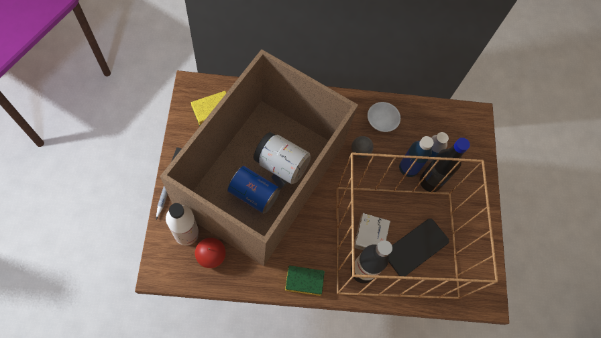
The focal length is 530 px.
Question: At what distance from the camera does pixel 567,148 appear, in metres?
Answer: 2.19

Question: From where this photo was taken, how far away is the ball at 362,145, in metres?
Answer: 1.34

Question: What distance is the bottle at 182,224 from the camera at, in metres?
Answer: 1.14

Question: The bowl at 384,117 and the sponge at 304,280: which one is nearer to the camera?
Answer: sponge

Question: Which of these two is further from the camera: pixel 33,329, pixel 455,265?
Answer: pixel 33,329

Question: From where this photo was taken, how far away is pixel 229,198, in metres?
Answer: 1.31

